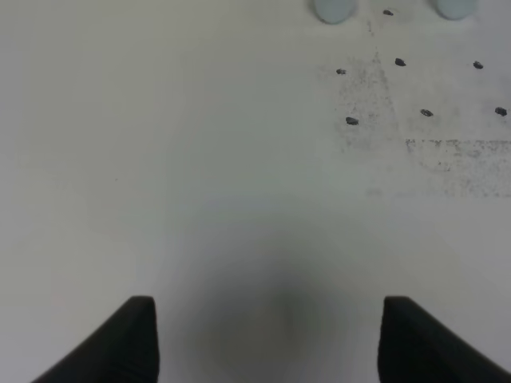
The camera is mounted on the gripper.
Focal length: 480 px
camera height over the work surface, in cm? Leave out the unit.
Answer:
33.8
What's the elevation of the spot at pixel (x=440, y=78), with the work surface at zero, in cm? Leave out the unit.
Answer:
0.0
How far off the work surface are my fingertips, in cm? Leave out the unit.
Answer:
21.7
